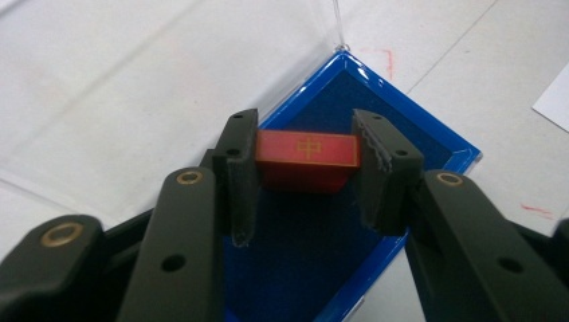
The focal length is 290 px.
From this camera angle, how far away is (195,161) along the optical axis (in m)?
0.15

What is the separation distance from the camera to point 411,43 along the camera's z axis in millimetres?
168

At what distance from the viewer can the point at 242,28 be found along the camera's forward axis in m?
0.18

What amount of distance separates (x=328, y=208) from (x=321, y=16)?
0.12 m

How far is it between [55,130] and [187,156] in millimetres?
77

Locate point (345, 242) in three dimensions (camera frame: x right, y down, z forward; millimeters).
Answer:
(26, 34, 122)

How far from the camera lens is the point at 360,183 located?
0.10m

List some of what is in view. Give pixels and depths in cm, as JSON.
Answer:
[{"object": "open blue tray", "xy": [439, 144], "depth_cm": 13.3}, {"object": "small red block", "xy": [307, 160], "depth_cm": 9.9}]

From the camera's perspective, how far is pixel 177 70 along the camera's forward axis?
0.553ft

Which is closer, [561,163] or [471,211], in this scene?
[471,211]

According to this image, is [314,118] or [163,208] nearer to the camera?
[163,208]

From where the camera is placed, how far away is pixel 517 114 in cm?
15.2

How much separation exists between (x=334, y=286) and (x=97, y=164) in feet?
0.44

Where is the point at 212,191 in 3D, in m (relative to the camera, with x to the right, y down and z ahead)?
(-0.018, 0.007, 0.072)

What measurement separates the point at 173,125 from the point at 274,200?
0.239ft

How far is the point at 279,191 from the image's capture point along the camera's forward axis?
13.0 cm

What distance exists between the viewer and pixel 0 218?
0.14 m

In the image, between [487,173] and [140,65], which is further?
[140,65]
